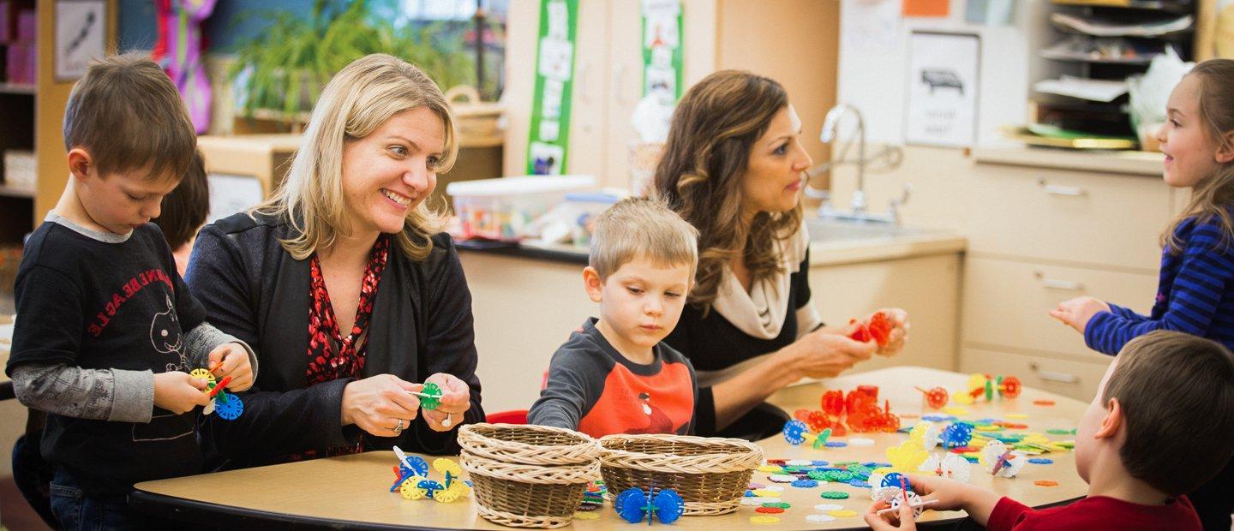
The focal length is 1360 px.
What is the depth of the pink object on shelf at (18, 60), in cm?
723.8
